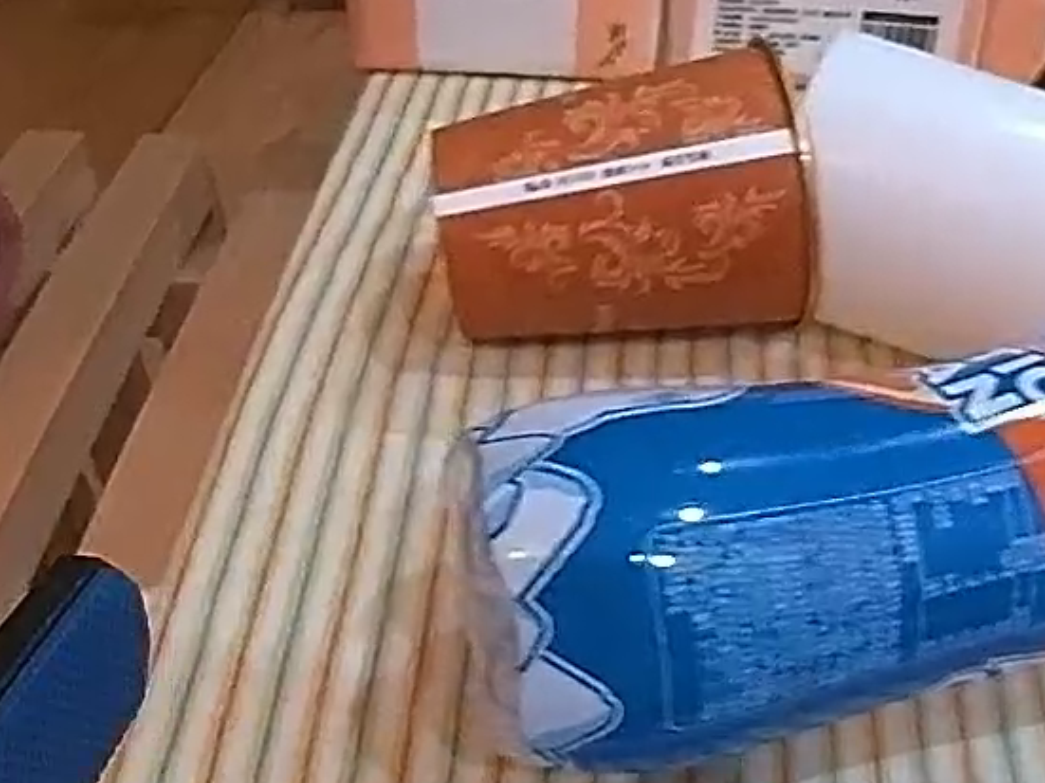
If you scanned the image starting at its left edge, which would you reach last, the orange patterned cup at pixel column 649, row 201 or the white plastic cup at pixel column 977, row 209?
The white plastic cup

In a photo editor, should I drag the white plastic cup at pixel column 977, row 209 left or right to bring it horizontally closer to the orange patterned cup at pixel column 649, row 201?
Left

